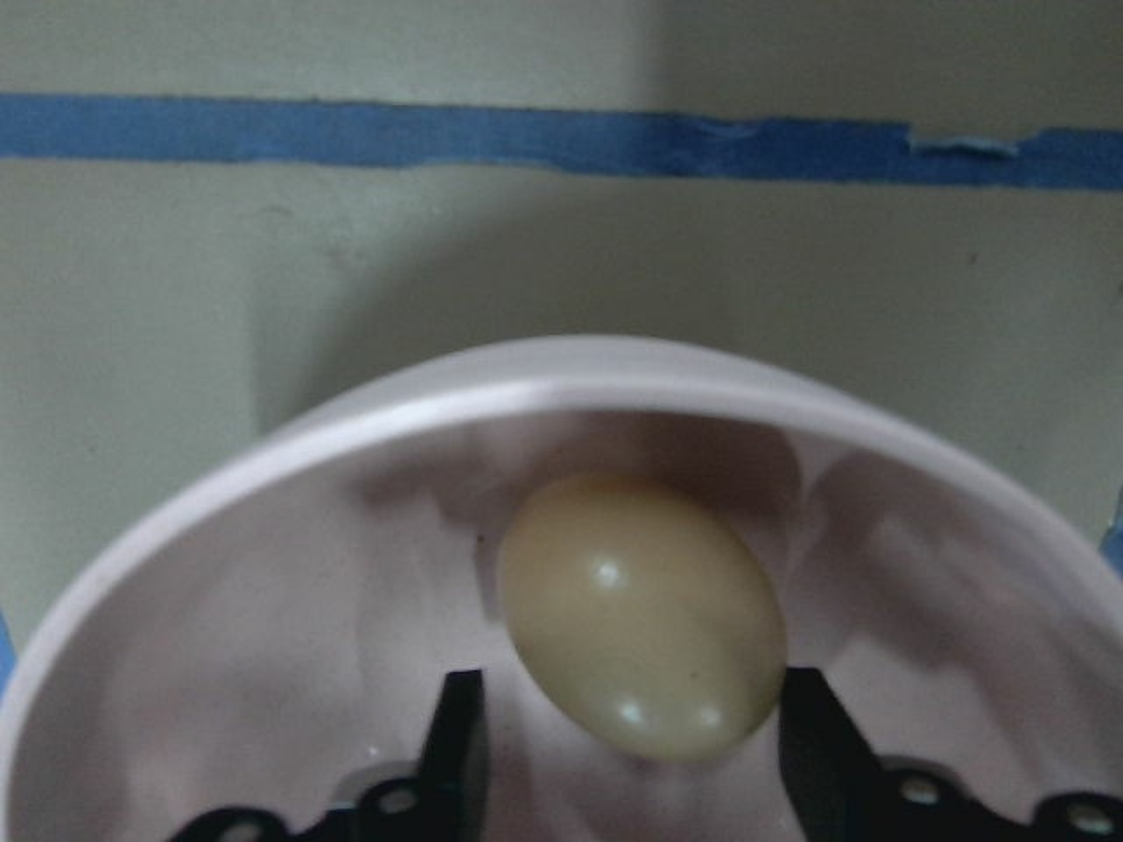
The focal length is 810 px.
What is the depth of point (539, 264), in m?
0.14
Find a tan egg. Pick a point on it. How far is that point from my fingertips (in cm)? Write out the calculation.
Where the fingertips would meet: pixel (629, 715), depth ~ 16.0 cm
Tan egg: pixel (639, 616), depth ~ 12.4 cm
Forward = object depth - fingertip depth = 12.4 - 16.0 = -3.6 cm
Right of the fingertips ~ -0.1 cm
Down from the fingertips ~ -2.8 cm
Distance = sqrt(forward**2 + right**2 + down**2) = sqrt((-3.6)**2 + (-0.1)**2 + (-2.8)**2) = 4.6 cm
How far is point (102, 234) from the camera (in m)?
0.14
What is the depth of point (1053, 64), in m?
0.13
